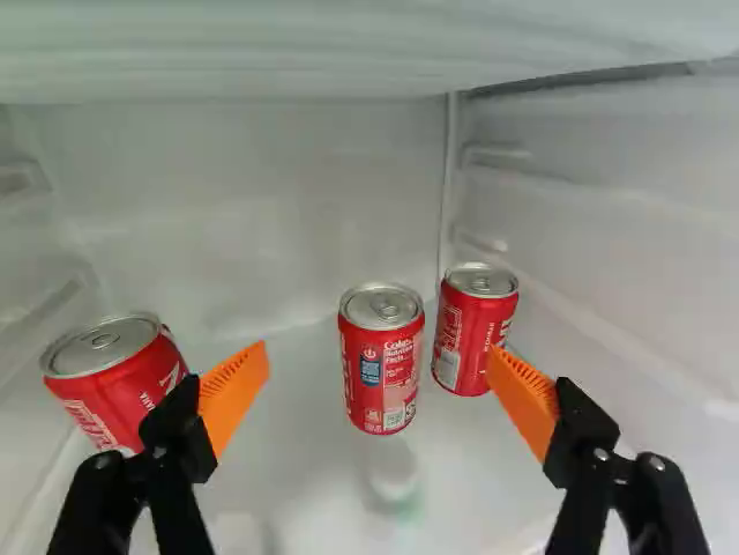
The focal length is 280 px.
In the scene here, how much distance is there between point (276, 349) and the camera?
0.31m

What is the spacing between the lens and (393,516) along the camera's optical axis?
7.15 inches

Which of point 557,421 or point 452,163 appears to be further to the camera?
point 452,163

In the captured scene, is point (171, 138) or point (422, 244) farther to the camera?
point (422, 244)

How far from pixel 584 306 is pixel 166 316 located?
1.282 feet

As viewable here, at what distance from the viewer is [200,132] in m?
0.24

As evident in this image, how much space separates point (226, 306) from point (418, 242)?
23.8 centimetres

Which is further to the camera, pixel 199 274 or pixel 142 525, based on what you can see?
pixel 199 274

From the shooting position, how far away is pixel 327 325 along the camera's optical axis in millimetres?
343

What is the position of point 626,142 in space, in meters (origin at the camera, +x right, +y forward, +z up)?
(0.145, 0.159, 0.087)

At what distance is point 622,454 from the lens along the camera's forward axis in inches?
7.65

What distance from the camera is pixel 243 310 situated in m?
0.32

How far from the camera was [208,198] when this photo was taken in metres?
0.26

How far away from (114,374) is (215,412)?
64mm

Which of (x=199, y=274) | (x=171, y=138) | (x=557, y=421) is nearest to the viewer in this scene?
(x=557, y=421)

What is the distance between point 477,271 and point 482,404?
120 millimetres

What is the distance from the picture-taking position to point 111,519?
9.1 cm

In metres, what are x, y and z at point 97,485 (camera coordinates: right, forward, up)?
(-0.096, 0.089, -0.066)

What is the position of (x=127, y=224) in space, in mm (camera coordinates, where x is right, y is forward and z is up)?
(-232, 248, 60)

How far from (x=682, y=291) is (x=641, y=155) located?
0.08 metres

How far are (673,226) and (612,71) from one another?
9.9 centimetres

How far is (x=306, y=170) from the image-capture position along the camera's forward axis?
0.28 metres

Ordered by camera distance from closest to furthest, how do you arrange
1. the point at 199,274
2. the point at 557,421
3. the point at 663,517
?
1. the point at 663,517
2. the point at 557,421
3. the point at 199,274
